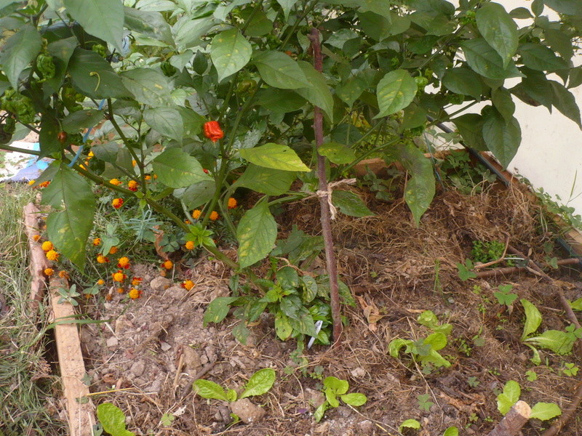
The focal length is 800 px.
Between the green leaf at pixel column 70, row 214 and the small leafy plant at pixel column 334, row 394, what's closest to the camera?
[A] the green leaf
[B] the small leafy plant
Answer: [A]
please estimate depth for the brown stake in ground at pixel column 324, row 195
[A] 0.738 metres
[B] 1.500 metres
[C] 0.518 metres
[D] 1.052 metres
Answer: [B]
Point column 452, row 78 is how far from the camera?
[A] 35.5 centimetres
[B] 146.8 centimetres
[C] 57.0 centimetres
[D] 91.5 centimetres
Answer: [B]
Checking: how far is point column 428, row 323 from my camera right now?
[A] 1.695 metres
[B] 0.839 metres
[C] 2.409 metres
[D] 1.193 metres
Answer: [A]
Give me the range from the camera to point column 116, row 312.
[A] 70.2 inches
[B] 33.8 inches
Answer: [A]
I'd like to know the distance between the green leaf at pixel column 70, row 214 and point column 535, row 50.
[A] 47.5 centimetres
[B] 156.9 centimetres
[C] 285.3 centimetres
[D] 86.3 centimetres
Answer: [D]
